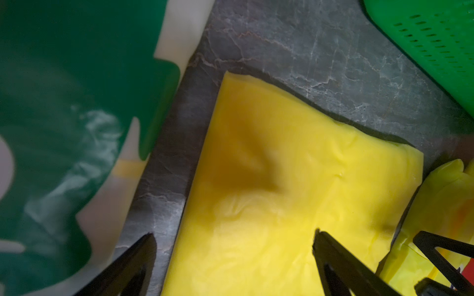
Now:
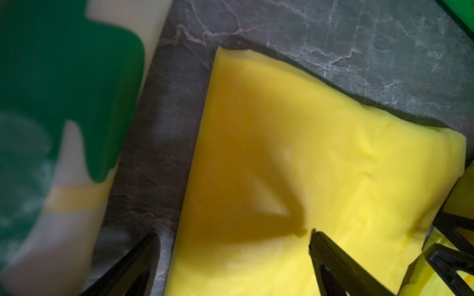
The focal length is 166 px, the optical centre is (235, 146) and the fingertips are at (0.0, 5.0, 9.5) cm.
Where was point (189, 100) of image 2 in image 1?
[201, 108]
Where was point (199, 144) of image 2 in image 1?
[206, 143]
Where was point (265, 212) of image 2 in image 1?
[255, 200]
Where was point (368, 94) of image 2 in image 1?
[342, 112]
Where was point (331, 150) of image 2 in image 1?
[309, 154]
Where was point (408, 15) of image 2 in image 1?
[373, 54]
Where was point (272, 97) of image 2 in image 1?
[265, 110]
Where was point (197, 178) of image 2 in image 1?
[203, 170]
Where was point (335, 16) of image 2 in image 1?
[316, 52]
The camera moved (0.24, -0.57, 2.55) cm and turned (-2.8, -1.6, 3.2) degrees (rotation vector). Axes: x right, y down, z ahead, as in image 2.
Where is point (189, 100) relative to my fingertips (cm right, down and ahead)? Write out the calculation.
In image 1: (201, 108)
Lens distortion: small
Corrected for the turn = (201, 108) rotated by (2.8, 1.6, -3.2) degrees = (203, 101)
Parallax in x = 203 - 189 = 14 px
Pixels from centre = 203 - 235 = -32 px
Depth = (focal length × move right - pixels from centre × move ahead) / parallax = (166 × 0.24 - (-32) × 2.55) / 14 = (39.84 - (-81.6)) / 14 = 121.44 / 14 = 8.7 cm
Right of the camera = (x - centre x) × depth / focal length = (189 - 235) × 8.7 / 166 = -2.4 cm
Down from the camera = (y - centre y) × depth / focal length = (100 - 146) × 8.7 / 166 = -2.4 cm
From the fingertips = (right, down, depth) - fingertips = (-2.4, -2.4, 8.7) - (0.0, 5.0, 9.5) = (-2.4, -7.4, -0.8) cm
Between the fingers? no
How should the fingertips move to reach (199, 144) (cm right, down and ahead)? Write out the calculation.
In image 1: (206, 143)
Lens distortion: small
Corrected for the turn = (206, 143) rotated by (2.8, 1.6, -3.2) degrees = (210, 136)
Parallax in x = 210 - 199 = 11 px
Pixels from centre = 210 - 235 = -25 px
Depth = (focal length × move right - pixels from centre × move ahead) / parallax = (166 × 0.24 - (-25) × 2.55) / 11 = (39.84 - (-63.75)) / 11 = 103.59 / 11 = 9.4 cm
Right of the camera = (x - centre x) × depth / focal length = (199 - 235) × 9.4 / 166 = -2.0 cm
Down from the camera = (y - centre y) × depth / focal length = (144 - 146) × 9.4 / 166 = -0.1 cm
From the fingertips = (right, down, depth) - fingertips = (-2.0, -0.1, 9.4) - (0.0, 5.0, 9.5) = (-2.0, -5.1, -0.1) cm
Between the fingers? no
